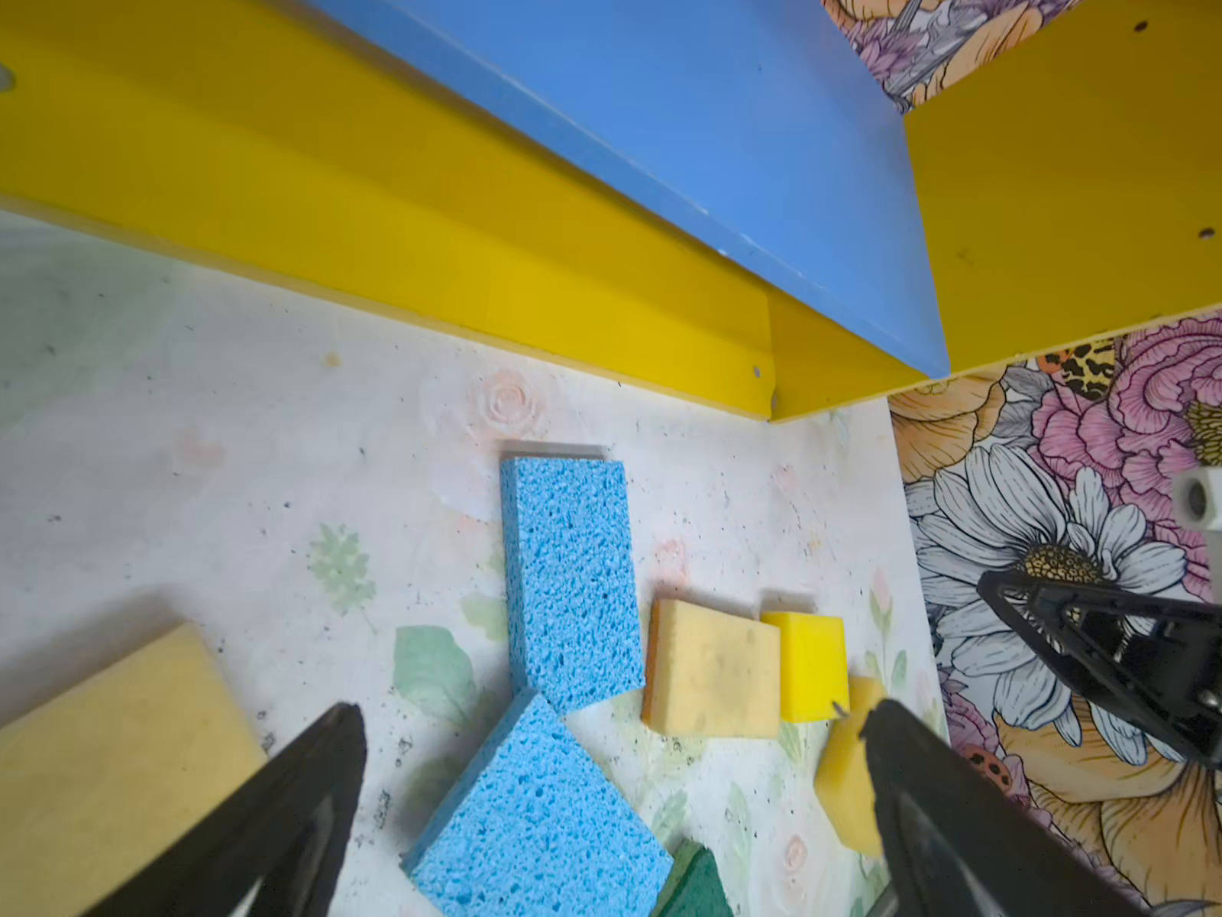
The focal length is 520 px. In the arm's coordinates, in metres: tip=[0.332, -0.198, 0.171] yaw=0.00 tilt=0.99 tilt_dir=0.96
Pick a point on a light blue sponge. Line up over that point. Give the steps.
Light blue sponge: pixel (537, 842)
Going straight down, the gripper lands at: (350, 669)
Gap right in the image: about 0.076 m
Gap up in the image: about -0.068 m
Image right, in the arm's axes = (cos(yaw), sin(yaw)) = (cos(0.00), sin(0.00)) = (1.000, 0.000)
Image up, in the arm's axes = (-sin(yaw), cos(yaw)) = (0.000, 1.000)
Move = gap right * image right + gap up * image up = 0.076 * (1.000, 0.000) + (-0.068) * (0.000, 1.000) = (0.076, -0.068) m
Target = tip + move = (0.332, -0.198) + (0.076, -0.068) = (0.408, -0.266) m
Length of the move = sqrt(0.076^2 + (-0.068)^2) = 0.102 m
Already lined up (within 0.02 m)? 0.102 >= 0.02, so no
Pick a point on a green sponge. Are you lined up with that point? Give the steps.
Green sponge: pixel (705, 886)
Going straight down, the gripper lands at: (350, 669)
Gap right in the image: about 0.198 m
Gap up in the image: about -0.120 m
Image right, in the arm's axes = (cos(yaw), sin(yaw)) = (cos(0.00), sin(0.00)) = (1.000, 0.000)
Image up, in the arm's axes = (-sin(yaw), cos(yaw)) = (0.000, 1.000)
Move = gap right * image right + gap up * image up = 0.198 * (1.000, 0.000) + (-0.120) * (0.000, 1.000) = (0.198, -0.120) m
Target = tip + move = (0.332, -0.198) + (0.198, -0.120) = (0.530, -0.318) m
Length of the move = sqrt(0.198^2 + (-0.120)^2) = 0.232 m
Lined up (within 0.02 m)? 0.232 >= 0.02, so no
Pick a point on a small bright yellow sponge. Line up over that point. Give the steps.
Small bright yellow sponge: pixel (812, 635)
Going straight down, the gripper lands at: (350, 669)
Gap right in the image: about 0.322 m
Gap up in the image: about 0.002 m
Image right, in the arm's axes = (cos(yaw), sin(yaw)) = (cos(0.00), sin(0.00)) = (1.000, 0.000)
Image up, in the arm's axes = (-sin(yaw), cos(yaw)) = (0.000, 1.000)
Move = gap right * image right + gap up * image up = 0.322 * (1.000, 0.000) + 0.002 * (0.000, 1.000) = (0.322, 0.002) m
Target = tip + move = (0.332, -0.198) + (0.322, 0.002) = (0.654, -0.196) m
Length of the move = sqrt(0.322^2 + 0.002^2) = 0.322 m
Already lined up (within 0.02 m)? 0.322 >= 0.02, so no
